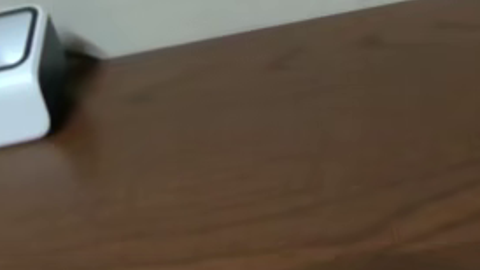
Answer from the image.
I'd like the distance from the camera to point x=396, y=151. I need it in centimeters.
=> 38.9 centimeters.
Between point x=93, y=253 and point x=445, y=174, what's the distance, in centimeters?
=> 23.1 centimeters.
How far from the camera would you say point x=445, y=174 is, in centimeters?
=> 36.0 centimeters.
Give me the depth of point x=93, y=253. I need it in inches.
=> 14.7 inches.
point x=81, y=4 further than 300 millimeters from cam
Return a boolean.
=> True
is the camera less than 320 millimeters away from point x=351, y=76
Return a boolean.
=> False
